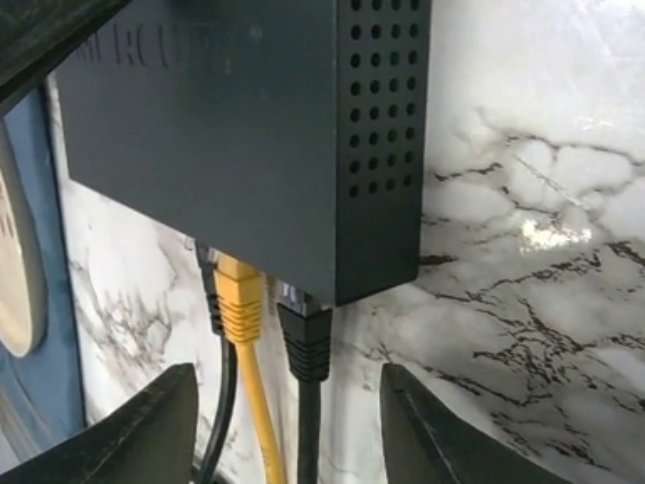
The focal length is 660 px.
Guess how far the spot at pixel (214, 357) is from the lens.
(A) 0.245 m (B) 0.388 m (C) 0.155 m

A

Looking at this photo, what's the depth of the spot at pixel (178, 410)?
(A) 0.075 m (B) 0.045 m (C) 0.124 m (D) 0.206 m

C

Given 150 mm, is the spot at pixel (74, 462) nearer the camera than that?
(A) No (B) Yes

B

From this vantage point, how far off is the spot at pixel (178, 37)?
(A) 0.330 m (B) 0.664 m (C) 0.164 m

C

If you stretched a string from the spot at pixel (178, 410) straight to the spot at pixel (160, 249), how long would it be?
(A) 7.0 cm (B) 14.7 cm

B

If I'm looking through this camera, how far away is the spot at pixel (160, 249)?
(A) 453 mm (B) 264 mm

B

